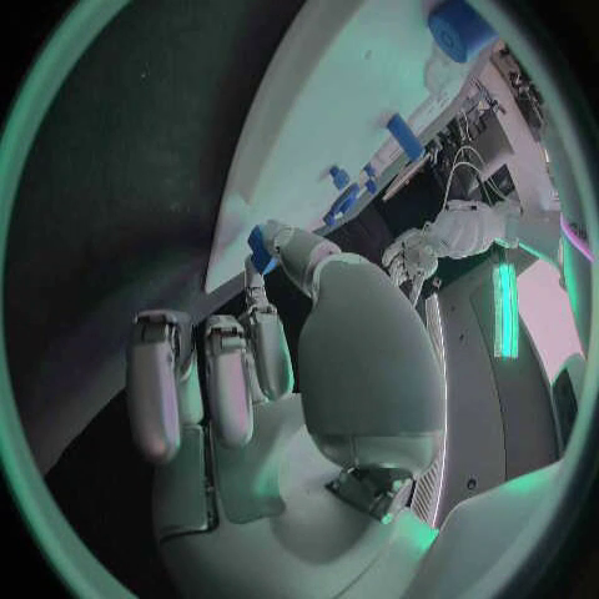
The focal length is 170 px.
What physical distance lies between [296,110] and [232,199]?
5.7 centimetres

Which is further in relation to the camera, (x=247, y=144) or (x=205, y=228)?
(x=205, y=228)

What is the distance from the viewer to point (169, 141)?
4.4 cm

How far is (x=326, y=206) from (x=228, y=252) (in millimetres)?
170

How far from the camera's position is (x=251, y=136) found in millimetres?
63

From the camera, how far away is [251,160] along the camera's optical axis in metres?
0.070

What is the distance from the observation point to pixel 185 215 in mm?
80

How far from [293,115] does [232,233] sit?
85 millimetres

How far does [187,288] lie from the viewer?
0.467 ft

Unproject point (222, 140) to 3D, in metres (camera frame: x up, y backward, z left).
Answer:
(0.061, -0.062, 0.034)

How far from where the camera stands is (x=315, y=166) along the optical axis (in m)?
0.099

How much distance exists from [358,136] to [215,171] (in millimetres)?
103

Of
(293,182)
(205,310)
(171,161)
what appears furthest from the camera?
(205,310)

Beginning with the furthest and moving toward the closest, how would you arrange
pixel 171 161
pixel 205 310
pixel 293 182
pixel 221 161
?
pixel 205 310, pixel 293 182, pixel 221 161, pixel 171 161

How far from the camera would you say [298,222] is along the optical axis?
20.8cm

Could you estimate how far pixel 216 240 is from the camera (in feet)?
0.375

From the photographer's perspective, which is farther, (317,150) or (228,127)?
(317,150)

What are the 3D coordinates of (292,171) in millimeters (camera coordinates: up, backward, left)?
(60, -88, 1)

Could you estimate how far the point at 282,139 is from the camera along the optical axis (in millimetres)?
61

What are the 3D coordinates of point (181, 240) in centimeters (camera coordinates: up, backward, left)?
(3.1, -9.2, 7.3)

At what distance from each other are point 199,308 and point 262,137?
18.8 cm

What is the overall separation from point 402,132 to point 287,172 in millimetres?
107
